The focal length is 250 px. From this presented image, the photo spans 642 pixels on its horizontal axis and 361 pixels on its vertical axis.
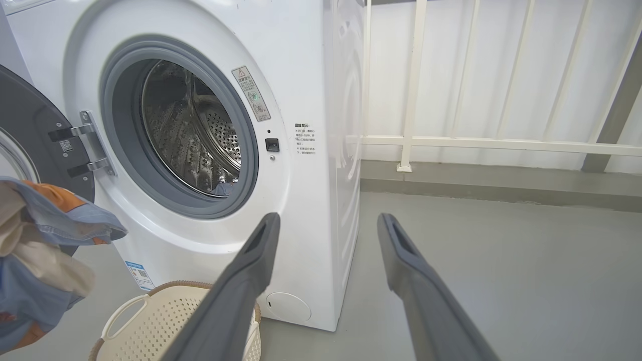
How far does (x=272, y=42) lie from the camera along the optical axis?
30.3cm

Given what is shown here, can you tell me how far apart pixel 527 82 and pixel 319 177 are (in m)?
1.05

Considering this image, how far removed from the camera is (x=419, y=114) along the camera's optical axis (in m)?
1.07

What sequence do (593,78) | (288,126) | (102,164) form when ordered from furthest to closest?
1. (593,78)
2. (102,164)
3. (288,126)

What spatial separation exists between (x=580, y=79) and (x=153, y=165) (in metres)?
1.43

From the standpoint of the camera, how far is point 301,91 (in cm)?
32.0

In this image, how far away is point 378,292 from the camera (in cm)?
65.3

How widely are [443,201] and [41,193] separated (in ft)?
3.77

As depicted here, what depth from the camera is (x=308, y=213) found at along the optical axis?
0.40 m

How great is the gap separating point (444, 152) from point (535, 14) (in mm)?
600

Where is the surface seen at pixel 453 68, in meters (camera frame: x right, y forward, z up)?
(0.531, 0.967, 0.438)

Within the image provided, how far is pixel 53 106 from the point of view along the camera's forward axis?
0.41 metres

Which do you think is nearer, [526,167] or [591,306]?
[591,306]

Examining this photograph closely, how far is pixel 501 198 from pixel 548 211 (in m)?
0.17

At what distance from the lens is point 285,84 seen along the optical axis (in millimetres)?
321

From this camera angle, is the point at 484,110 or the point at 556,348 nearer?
the point at 556,348

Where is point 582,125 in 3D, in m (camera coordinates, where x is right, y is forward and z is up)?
(1.056, 0.938, 0.216)

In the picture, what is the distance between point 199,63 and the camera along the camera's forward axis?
0.35 metres

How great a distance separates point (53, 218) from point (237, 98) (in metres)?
0.25

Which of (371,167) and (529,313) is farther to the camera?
(371,167)

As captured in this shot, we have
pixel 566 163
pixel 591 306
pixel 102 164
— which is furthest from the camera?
pixel 566 163

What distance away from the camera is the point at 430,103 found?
104.2cm

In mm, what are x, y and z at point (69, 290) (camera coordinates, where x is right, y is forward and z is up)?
(-242, 229, -108)
